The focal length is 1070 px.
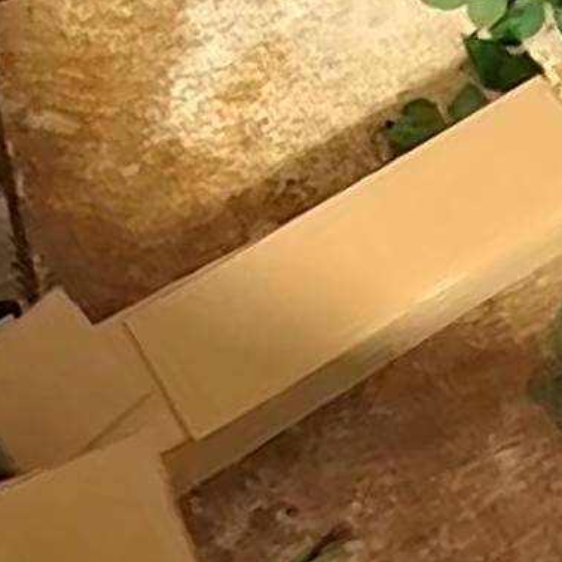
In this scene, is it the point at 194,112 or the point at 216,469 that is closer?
the point at 216,469

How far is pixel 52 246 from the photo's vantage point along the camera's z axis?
673 mm

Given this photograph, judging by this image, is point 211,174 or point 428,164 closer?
point 428,164

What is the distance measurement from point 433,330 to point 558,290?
0.089 meters

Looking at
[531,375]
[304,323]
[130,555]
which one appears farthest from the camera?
[531,375]

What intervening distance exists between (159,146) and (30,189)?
8.4cm

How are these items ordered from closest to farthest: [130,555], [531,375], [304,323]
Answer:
[130,555], [304,323], [531,375]

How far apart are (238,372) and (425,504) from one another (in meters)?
0.143

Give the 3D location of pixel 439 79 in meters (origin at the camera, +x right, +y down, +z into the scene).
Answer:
(0.104, -0.132, 0.687)

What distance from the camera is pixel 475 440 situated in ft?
2.096

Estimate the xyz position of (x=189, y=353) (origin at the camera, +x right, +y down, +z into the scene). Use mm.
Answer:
(-49, 38, 586)

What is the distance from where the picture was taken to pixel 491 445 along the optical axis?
63.8 cm

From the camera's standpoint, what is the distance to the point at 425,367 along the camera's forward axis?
648mm

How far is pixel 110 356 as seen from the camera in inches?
22.93

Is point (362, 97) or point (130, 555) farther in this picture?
point (362, 97)

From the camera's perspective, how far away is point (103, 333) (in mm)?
585

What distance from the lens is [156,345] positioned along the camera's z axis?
0.585 metres

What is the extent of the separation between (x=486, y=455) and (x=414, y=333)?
0.285ft

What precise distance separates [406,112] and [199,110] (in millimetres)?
134

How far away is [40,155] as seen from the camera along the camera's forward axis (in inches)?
27.00

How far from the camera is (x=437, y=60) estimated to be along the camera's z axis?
69.0 centimetres

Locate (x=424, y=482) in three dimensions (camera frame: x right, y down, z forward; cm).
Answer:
(8.5, 11.8, 63.4)

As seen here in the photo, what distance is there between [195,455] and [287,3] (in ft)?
1.004
